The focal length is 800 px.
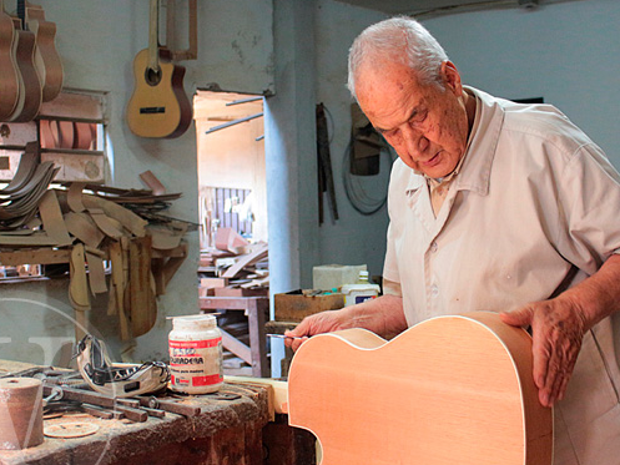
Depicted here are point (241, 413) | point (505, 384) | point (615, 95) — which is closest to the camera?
point (505, 384)

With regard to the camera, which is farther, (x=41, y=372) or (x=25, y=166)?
(x=25, y=166)

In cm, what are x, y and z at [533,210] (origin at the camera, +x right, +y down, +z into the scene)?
(45, -4, 160)

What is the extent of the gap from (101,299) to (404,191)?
151 inches

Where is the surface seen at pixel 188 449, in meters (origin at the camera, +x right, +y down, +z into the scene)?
(-0.25, 0.45, 1.69)

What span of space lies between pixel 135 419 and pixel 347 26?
242 inches

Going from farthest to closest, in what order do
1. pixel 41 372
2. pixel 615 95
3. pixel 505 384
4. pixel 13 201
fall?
pixel 615 95 → pixel 13 201 → pixel 41 372 → pixel 505 384

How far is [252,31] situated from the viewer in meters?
6.35

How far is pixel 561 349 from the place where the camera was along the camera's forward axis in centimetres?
142

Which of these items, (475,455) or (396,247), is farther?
(396,247)

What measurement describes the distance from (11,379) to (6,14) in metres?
3.51

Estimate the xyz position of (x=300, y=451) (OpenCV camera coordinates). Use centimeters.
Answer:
(-2, 55, 200)

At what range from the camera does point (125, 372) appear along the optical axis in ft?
6.14

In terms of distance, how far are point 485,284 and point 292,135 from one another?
16.5 ft

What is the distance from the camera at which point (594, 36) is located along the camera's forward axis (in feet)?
23.1

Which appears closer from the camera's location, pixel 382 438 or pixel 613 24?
pixel 382 438

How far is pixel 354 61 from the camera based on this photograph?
167 cm

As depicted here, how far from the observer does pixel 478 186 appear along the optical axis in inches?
65.7

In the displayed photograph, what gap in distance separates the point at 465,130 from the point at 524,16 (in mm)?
6187

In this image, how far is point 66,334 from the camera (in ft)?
17.5

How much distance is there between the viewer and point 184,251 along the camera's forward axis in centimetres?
560

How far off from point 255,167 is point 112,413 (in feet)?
32.5

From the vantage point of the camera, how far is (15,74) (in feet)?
14.5
